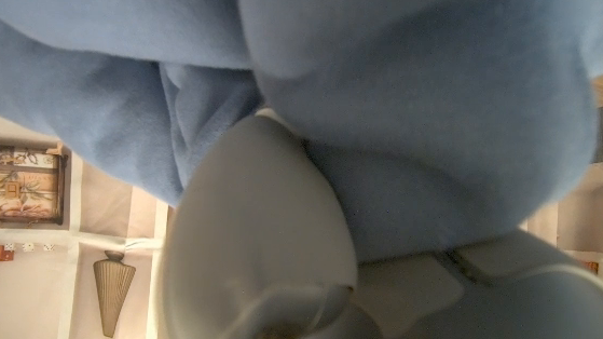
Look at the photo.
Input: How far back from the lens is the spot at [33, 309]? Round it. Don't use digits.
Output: thirty-eight centimetres
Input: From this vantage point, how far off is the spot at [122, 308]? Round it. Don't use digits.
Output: thirty-nine centimetres
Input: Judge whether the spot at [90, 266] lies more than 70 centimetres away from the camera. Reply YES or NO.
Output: NO
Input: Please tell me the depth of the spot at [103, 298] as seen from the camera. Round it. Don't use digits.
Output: thirty-nine centimetres
